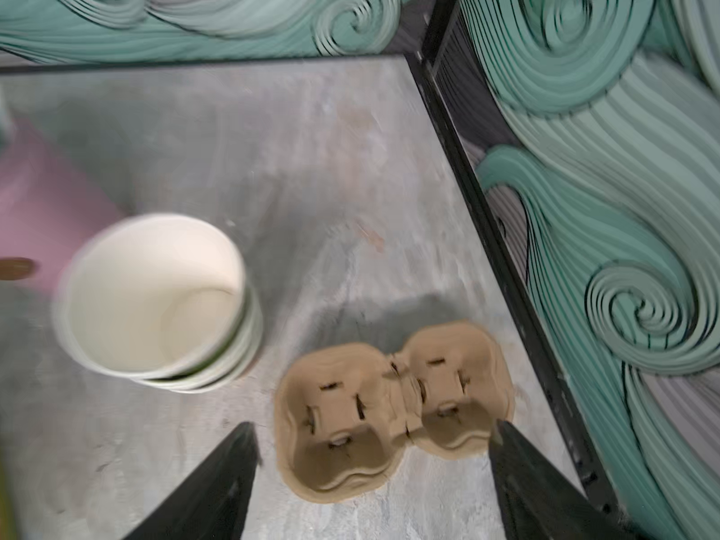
camera to the spot at <682, 81> distance pls
Report lengths in inches.
The spot at <682, 81> sits about 9.6 in away.

Which of the spot at <344, 84> and the spot at <373, 500> is at the greater distance from the camera?
The spot at <344, 84> is more distant.

Which one is closer to the lens, the spot at <464, 113> or the spot at <344, 138>, in this image?
The spot at <344, 138>.

